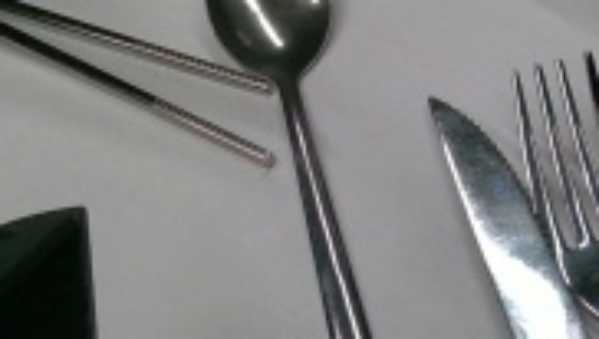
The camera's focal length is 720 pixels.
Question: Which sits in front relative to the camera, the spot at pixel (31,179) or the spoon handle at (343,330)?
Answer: the spoon handle at (343,330)

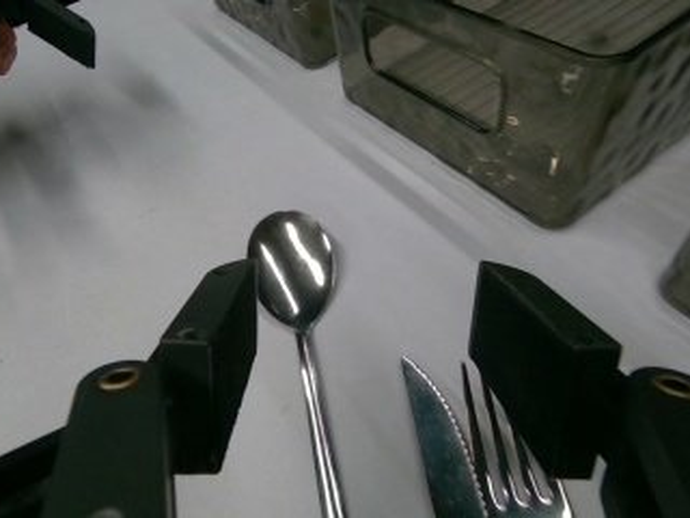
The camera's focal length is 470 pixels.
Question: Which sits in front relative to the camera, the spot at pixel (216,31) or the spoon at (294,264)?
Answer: the spoon at (294,264)

